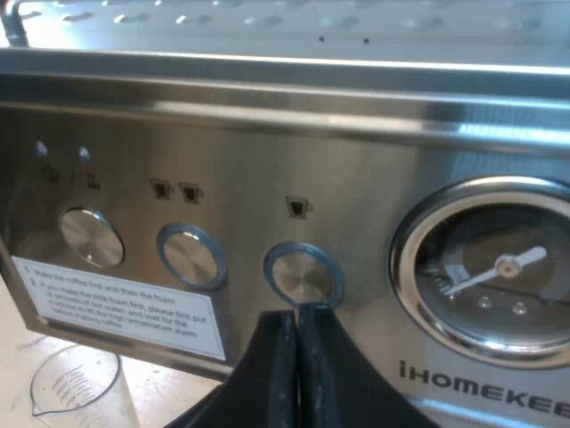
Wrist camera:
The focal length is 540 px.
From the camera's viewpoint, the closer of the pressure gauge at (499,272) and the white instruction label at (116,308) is the pressure gauge.
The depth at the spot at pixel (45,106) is 0.125 m.
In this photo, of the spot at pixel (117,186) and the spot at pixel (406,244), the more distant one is the spot at pixel (117,186).
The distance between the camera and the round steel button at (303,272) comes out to 0.125 m.
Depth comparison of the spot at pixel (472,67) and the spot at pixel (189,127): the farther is the spot at pixel (189,127).
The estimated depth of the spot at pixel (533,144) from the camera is 0.091 m.
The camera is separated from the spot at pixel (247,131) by 0.110 m.
